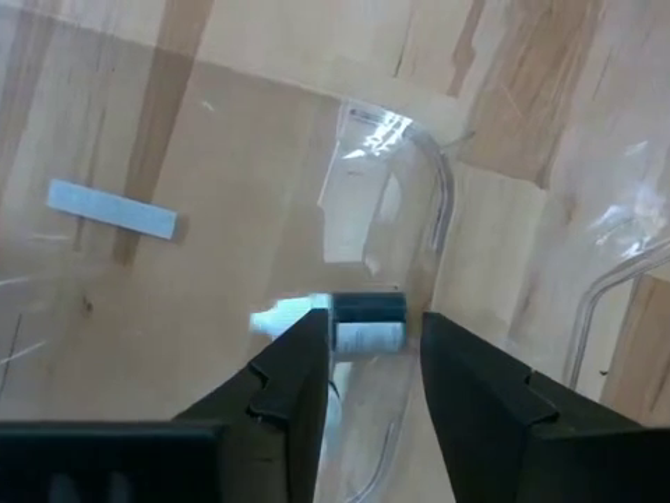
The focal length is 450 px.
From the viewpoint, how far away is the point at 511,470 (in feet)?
0.210

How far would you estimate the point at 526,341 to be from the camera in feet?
0.555

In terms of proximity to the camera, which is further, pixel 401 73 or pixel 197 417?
pixel 401 73

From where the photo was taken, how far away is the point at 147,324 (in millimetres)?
153

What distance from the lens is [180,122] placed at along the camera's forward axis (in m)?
0.152

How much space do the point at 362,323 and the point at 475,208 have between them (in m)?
0.064

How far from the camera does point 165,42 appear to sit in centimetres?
15.1

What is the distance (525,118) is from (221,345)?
0.137 metres

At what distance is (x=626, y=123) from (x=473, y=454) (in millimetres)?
154

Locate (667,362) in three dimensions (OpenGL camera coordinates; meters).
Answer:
(0.134, -0.045, -0.177)

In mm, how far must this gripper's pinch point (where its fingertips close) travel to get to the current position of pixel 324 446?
74

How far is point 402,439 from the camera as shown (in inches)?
6.49

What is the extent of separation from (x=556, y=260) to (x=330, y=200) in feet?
0.292

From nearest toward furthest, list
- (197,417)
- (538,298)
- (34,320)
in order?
(197,417) → (34,320) → (538,298)

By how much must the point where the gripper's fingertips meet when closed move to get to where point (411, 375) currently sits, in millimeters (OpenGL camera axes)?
(16, -25, -55)

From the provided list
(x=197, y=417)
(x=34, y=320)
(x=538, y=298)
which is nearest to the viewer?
(x=197, y=417)

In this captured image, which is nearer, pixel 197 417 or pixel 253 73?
pixel 197 417

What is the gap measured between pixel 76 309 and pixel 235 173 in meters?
0.069

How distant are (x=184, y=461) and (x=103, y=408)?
0.139 meters

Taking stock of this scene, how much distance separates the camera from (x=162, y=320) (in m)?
0.153

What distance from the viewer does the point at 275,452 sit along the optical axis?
52mm

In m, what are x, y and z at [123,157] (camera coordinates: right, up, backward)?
(-0.070, 0.031, -0.150)

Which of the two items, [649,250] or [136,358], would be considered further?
[649,250]

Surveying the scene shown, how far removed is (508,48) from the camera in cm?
16.4

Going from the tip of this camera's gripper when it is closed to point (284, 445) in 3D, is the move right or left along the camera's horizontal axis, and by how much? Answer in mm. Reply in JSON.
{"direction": "left", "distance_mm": 18}

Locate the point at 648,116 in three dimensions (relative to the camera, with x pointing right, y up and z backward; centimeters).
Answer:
(12.2, 5.2, -17.2)

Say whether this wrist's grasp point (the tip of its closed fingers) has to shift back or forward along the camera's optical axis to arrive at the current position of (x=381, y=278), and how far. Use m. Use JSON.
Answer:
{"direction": "forward", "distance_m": 0.052}
